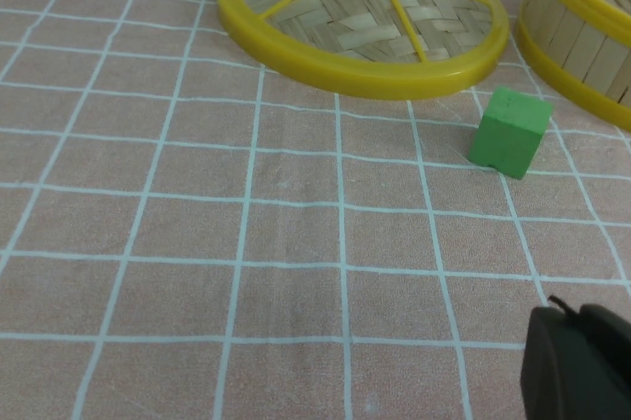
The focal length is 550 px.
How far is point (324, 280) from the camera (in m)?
0.249
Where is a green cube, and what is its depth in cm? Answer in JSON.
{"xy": [516, 116], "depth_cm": 30.6}
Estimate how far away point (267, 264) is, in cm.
25.1
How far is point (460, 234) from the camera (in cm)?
28.3
